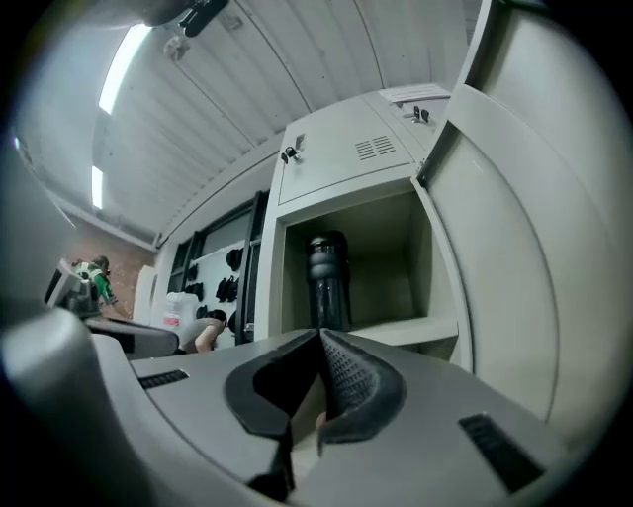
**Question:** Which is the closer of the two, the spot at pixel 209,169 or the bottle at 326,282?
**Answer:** the bottle at 326,282

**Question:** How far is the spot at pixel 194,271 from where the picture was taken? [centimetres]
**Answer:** approximately 211.9cm

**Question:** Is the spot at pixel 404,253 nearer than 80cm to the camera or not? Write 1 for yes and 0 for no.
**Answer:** 1

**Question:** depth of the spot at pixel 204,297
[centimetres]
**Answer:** approximately 175.6cm

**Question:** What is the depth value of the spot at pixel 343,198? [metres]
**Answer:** approximately 0.247m

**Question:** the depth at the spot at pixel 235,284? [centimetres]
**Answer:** approximately 148.5cm

